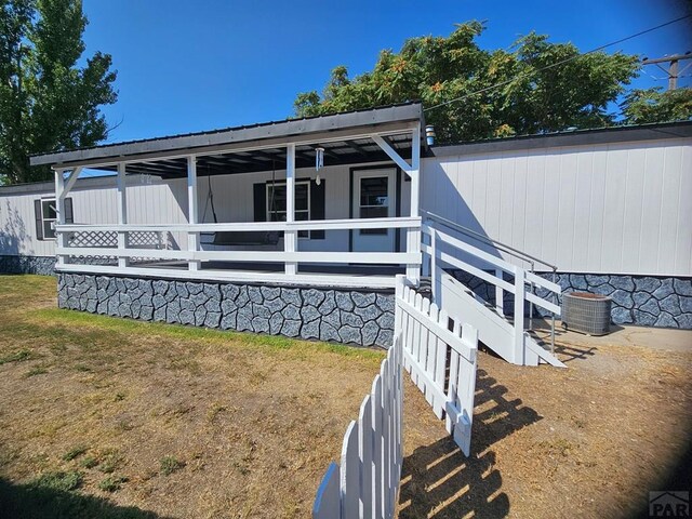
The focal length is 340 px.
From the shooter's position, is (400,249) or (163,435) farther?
(400,249)

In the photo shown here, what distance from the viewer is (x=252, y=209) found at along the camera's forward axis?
8367mm

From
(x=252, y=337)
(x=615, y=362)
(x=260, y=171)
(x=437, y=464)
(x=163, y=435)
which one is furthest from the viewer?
(x=260, y=171)

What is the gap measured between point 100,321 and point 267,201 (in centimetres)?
409

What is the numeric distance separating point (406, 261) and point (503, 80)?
1157cm

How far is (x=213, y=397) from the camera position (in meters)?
3.23

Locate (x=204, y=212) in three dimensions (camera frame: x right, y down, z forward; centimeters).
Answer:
(-362, -121, 882)

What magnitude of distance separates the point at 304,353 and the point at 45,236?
448 inches

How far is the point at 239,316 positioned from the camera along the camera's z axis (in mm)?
5340

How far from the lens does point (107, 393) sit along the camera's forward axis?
3301 millimetres

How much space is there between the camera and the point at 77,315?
6.36 metres

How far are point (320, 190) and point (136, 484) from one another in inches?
247

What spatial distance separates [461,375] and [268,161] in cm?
645

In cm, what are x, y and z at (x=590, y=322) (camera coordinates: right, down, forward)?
(361, 93, 508)

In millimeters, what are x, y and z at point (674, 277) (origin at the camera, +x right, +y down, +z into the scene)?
(5200, 283, 5453)

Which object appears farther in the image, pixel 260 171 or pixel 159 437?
pixel 260 171

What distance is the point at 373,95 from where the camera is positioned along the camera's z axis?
13734 mm

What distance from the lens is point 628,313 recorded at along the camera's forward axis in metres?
5.68

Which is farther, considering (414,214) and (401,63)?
(401,63)

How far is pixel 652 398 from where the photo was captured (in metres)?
3.12

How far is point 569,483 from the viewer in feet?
6.65

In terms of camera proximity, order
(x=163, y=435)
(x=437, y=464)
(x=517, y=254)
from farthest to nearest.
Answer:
(x=517, y=254), (x=163, y=435), (x=437, y=464)

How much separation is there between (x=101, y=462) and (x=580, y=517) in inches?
113
